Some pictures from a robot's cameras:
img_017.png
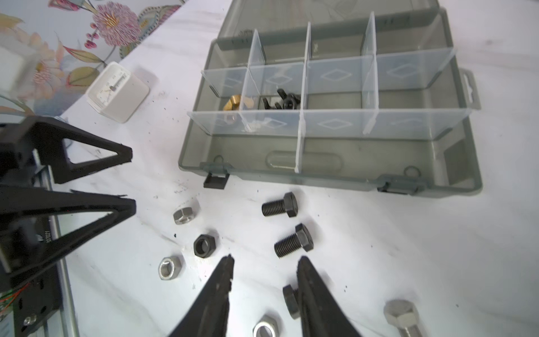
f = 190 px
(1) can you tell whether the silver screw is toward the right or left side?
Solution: Right
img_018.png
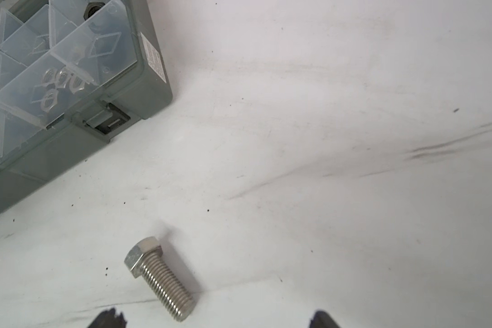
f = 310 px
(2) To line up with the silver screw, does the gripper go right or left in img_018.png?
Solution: Left
